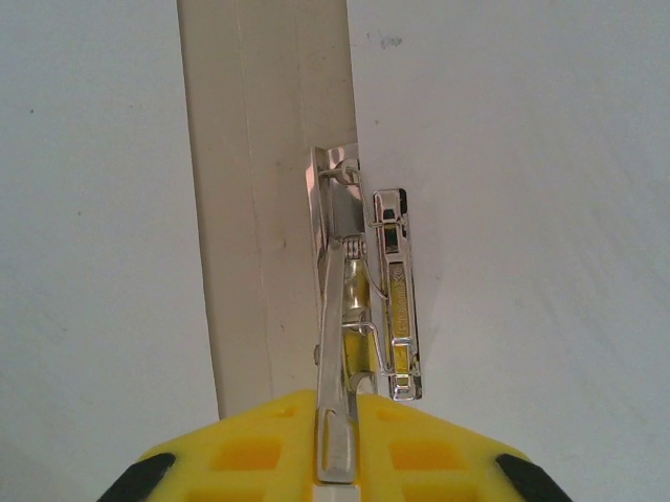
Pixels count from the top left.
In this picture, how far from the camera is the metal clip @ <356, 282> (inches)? about 5.1 inches
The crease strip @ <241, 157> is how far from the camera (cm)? about 14.0 centimetres
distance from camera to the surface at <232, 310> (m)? about 0.144 metres
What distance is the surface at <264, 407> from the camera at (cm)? about 8.2 centimetres
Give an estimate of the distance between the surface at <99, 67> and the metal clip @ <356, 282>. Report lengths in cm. about 11.7 centimetres
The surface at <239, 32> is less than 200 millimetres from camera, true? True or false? true
